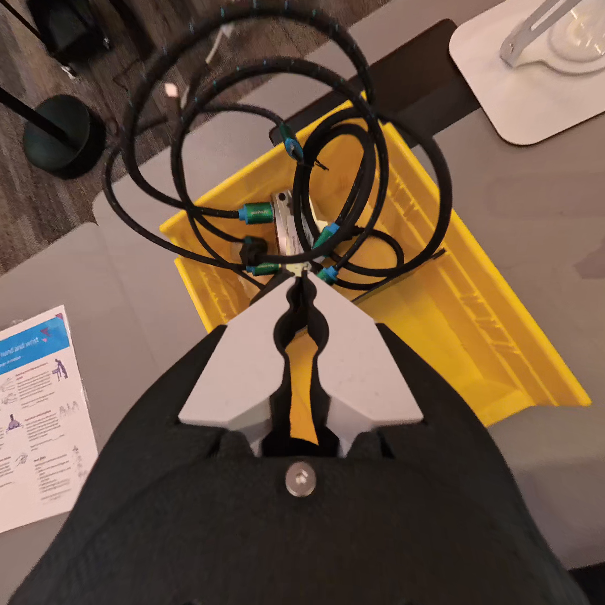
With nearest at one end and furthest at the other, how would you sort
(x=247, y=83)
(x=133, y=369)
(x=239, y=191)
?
1. (x=239, y=191)
2. (x=133, y=369)
3. (x=247, y=83)

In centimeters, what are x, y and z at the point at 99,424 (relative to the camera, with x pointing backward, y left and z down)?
(-35.2, 28.2, 16.9)

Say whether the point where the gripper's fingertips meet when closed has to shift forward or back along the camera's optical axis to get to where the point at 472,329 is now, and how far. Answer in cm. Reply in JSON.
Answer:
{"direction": "forward", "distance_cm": 8.6}

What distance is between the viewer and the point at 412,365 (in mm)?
78

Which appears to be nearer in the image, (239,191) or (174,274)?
(239,191)

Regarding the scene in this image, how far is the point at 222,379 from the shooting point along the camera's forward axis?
0.242 ft

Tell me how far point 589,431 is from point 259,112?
435 mm

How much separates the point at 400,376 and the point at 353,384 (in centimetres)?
1.5

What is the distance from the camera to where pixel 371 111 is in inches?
6.09

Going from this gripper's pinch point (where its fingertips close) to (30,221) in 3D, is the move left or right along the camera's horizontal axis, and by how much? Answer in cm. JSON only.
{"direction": "left", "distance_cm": 134.3}

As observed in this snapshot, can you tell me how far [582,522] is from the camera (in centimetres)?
24.3

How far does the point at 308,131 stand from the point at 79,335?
0.41 meters

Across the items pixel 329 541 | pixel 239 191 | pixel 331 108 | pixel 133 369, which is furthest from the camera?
pixel 133 369

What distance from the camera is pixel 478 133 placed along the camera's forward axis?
28.8 cm

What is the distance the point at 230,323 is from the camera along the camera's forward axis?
95 mm

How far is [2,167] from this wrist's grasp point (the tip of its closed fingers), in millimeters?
2049

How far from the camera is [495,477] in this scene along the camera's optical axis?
0.174ft

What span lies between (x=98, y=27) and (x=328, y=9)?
41.88 inches

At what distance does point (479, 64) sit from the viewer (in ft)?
0.95

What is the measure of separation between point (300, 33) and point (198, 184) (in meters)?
1.27

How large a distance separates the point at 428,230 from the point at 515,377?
14.6 centimetres

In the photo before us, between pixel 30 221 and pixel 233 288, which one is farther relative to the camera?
pixel 30 221

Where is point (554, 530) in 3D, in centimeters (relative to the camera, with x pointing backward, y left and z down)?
(-24.6, -24.4, 22.1)

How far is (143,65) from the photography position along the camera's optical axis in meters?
1.22

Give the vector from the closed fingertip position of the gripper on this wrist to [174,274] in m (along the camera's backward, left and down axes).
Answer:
(-0.187, 0.171, -0.021)

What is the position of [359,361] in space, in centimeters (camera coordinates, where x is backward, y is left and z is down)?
(-8.0, -1.8, 1.8)

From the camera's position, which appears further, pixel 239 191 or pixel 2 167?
pixel 2 167
